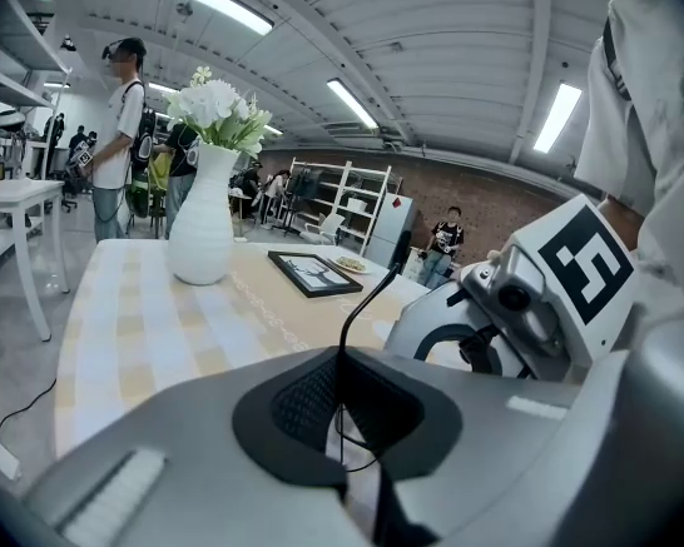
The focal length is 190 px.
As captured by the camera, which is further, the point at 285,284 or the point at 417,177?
the point at 417,177

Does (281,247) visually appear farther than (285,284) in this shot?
Yes

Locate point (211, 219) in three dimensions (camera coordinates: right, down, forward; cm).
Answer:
(-18.3, -7.2, 22.3)

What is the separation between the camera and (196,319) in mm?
190

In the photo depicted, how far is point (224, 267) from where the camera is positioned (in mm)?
272

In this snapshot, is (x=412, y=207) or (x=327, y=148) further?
(x=327, y=148)

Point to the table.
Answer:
(118, 313)

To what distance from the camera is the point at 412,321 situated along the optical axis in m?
0.118

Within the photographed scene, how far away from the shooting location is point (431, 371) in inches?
2.91

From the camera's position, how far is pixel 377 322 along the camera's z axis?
13.15 inches

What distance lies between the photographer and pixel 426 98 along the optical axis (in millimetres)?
1935

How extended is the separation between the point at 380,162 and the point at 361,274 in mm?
4272

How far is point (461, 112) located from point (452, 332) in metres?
3.429

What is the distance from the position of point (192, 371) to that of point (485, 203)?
4.056 meters

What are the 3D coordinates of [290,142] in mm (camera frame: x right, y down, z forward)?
(-1555, -3912, 4711)

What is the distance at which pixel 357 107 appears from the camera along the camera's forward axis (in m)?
2.212

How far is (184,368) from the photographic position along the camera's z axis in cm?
13.3

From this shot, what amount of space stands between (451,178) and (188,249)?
4139mm
